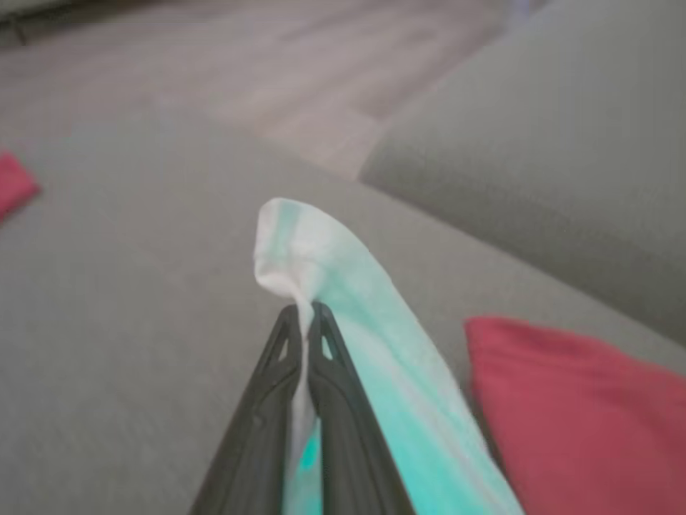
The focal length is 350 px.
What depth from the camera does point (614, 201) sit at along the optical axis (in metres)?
0.355

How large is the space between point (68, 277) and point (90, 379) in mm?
76

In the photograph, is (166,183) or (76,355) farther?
(166,183)

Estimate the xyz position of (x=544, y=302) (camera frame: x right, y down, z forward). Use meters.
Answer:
(0.123, 0.028, 0.229)

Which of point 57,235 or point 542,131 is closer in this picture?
point 57,235

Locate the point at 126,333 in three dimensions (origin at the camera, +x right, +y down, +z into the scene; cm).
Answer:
(-11.4, 4.0, 17.1)

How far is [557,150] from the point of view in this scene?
39.0 centimetres

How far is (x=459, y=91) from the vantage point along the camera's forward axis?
18.86 inches

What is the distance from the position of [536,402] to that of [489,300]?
6.9 cm

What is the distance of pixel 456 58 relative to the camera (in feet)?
5.060

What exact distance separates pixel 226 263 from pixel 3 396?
0.129 metres

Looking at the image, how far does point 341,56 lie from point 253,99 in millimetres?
492

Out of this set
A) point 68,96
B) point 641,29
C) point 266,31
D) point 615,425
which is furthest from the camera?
point 266,31

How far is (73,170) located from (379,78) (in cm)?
127.5

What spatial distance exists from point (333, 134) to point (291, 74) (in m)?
0.432

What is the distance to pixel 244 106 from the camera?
1140 mm

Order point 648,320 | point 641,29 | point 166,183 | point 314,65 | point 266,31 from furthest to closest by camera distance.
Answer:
point 266,31, point 314,65, point 641,29, point 648,320, point 166,183

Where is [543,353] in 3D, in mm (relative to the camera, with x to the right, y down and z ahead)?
(99, 48, 183)

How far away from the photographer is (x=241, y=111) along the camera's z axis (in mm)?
1113

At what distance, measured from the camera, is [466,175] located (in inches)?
15.40

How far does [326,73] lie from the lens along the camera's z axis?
135.6cm

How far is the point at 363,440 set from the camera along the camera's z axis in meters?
0.059

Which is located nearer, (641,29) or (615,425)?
(615,425)
